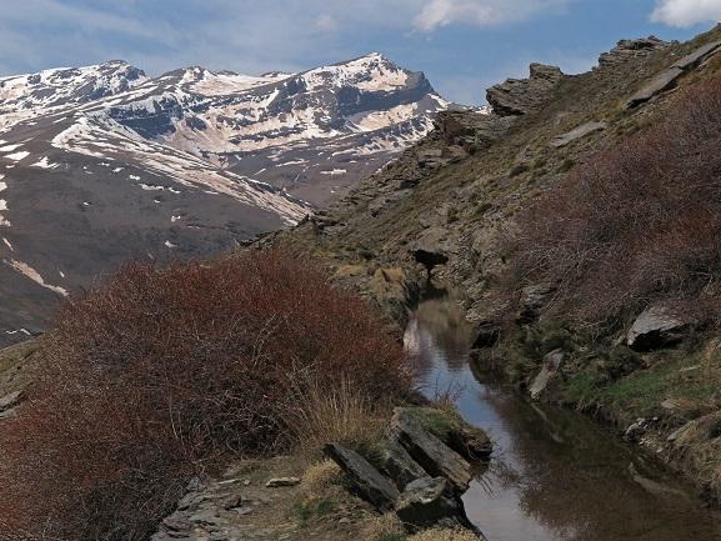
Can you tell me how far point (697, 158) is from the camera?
20517 millimetres

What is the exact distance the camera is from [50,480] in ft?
37.5

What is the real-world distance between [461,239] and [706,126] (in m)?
28.1

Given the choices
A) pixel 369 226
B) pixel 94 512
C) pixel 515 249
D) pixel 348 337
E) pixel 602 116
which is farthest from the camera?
pixel 369 226

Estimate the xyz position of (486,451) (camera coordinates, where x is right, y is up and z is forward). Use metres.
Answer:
(2.42, -3.47, 15.28)

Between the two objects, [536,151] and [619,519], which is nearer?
[619,519]

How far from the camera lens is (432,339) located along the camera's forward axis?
30813mm

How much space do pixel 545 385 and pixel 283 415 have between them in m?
8.72

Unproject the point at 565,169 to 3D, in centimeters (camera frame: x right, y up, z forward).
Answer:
(1088, 538, 4234)

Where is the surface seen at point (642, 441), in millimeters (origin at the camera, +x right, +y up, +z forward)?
(5192, -3147, 14669)

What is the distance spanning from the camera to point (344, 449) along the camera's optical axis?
426 inches

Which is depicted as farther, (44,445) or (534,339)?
(534,339)

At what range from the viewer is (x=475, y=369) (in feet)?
80.8

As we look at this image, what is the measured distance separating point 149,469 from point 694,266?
42.1 feet

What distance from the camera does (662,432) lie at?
14484 millimetres

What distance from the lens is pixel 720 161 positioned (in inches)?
789

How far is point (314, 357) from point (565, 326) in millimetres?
9580

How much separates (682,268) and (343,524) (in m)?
11.6

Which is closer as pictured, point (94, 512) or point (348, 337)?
point (94, 512)

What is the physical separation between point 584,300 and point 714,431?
928 centimetres

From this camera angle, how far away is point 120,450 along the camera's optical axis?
11.5 metres

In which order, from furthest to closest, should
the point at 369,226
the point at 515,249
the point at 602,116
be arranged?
the point at 369,226 → the point at 602,116 → the point at 515,249

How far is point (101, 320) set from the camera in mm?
15769
